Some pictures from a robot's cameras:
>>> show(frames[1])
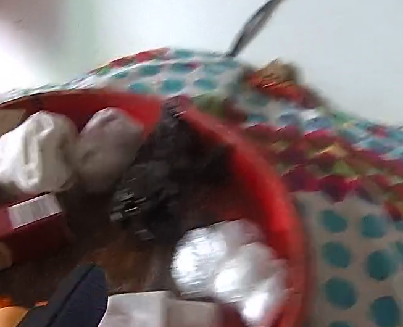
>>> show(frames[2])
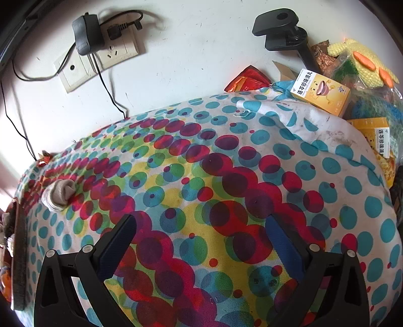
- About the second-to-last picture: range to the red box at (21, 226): 23.1 centimeters
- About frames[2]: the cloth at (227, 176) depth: 15.1 centimeters
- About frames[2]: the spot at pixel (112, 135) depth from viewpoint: 25.8 centimeters
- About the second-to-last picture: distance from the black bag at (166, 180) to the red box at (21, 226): 10.6 centimeters
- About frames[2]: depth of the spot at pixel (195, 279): 9.7 centimeters
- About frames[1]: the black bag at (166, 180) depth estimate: 26.4 centimeters
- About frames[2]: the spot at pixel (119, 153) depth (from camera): 21.6 centimeters
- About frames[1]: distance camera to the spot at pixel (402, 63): 37.0 centimeters
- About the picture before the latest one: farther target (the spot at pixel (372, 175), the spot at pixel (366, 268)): the spot at pixel (372, 175)
